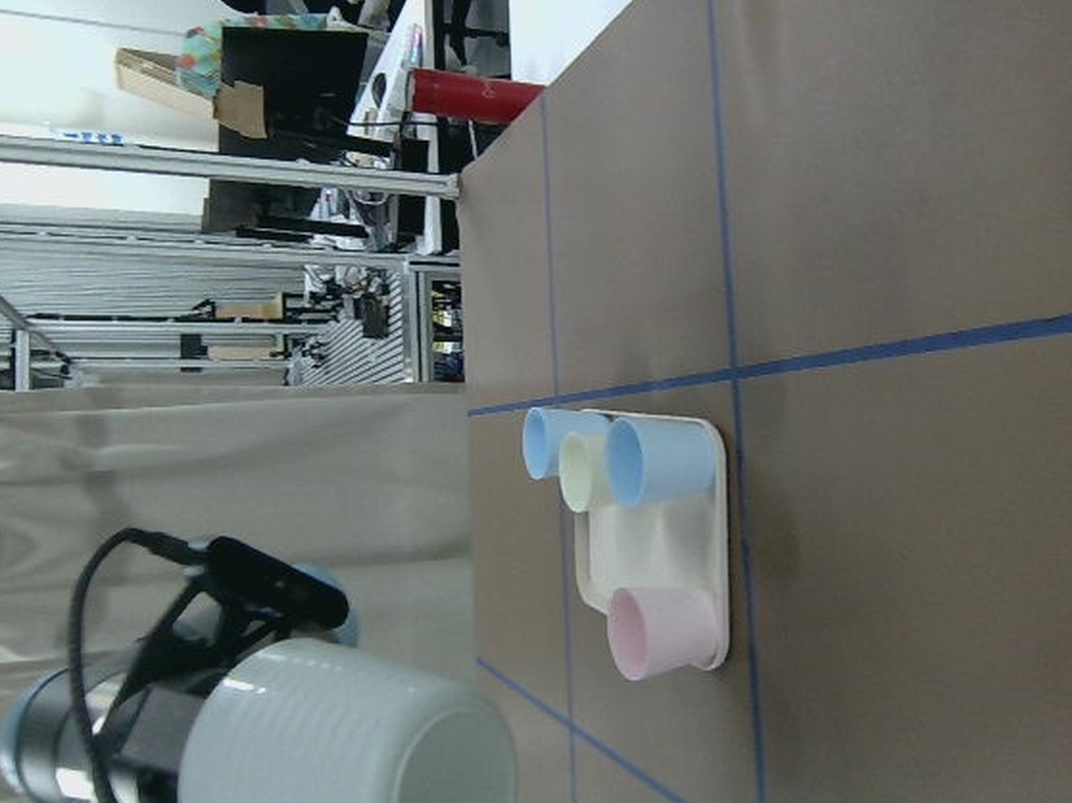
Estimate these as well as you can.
1. Work out how long the cup at 661,629 is. No need to be exact.
approximately 10 cm
2. Width across the cup at 661,629, please. No need to be exact.
approximately 7 cm
3. Please tell me the depth of the cup at 661,629 as seen from the camera. No need to be exact.
approximately 72 cm
